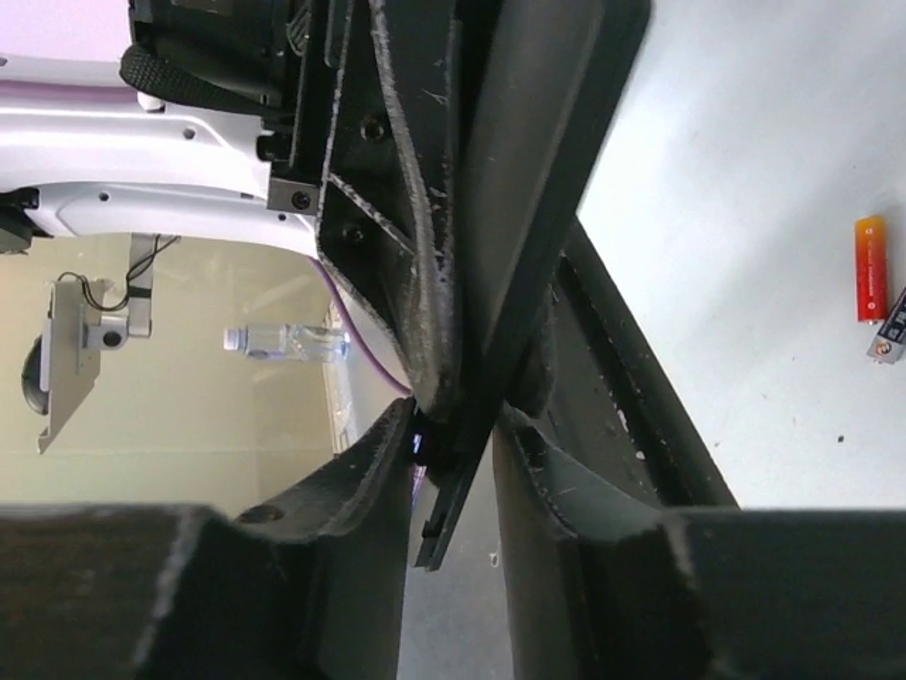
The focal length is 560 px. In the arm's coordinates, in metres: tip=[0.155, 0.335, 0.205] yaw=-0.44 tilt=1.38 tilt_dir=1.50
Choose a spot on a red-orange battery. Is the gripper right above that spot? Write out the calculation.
Red-orange battery: at (869, 230)
Spot straight below the gripper: (842, 435)
Gap right in the picture ≈ 0.032 m
Gap up in the picture ≈ 0.080 m
Picture right, in the arm's axes = (cos(yaw), sin(yaw)) = (cos(-0.44), sin(-0.44)) = (0.905, -0.426)
Picture up, in the arm's axes = (-sin(yaw), cos(yaw)) = (0.426, 0.905)
Move = gap right × picture right + gap up × picture up = 0.032 × (0.905, -0.426) + 0.080 × (0.426, 0.905) = (0.063, 0.059) m
New position = tip + move = (0.155, 0.335) + (0.063, 0.059) = (0.218, 0.394) m
Distance to move = √(0.063² + 0.059²) = 0.086 m
Lined up (within 0.02 m)? 0.086 ≥ 0.02, so no
